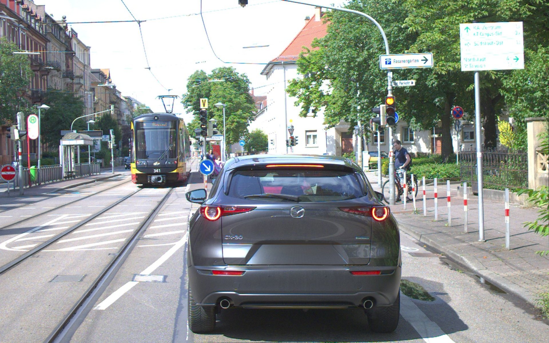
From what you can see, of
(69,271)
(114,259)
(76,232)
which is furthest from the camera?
(76,232)

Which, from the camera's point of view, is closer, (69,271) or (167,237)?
(69,271)

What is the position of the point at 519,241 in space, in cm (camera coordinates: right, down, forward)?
(397, 118, 1578)

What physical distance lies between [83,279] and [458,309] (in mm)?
4585

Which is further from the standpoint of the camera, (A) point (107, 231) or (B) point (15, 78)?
(B) point (15, 78)

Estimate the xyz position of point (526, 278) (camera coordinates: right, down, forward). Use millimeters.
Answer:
(3188, 1376, 12284)

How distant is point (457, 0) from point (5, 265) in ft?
81.5

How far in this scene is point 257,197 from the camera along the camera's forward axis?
8320 millimetres

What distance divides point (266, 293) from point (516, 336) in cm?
238

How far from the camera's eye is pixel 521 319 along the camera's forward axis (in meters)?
9.65

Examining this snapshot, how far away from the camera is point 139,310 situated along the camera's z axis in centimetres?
960

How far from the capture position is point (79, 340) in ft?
26.3

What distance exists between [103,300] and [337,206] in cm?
350

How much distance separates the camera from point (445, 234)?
17727 millimetres

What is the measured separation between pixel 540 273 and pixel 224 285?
250 inches

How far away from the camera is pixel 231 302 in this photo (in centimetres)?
791

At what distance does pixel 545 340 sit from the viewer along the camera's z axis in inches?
330

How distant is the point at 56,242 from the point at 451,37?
66.5 feet

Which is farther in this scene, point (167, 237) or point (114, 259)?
point (167, 237)

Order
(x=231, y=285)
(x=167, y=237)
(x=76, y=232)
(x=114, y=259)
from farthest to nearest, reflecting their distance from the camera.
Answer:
(x=76, y=232) → (x=167, y=237) → (x=114, y=259) → (x=231, y=285)

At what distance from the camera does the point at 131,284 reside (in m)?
11.4

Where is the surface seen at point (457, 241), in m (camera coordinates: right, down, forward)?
(3.12, 1.22, 16.53)

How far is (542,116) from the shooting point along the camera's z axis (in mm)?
23088
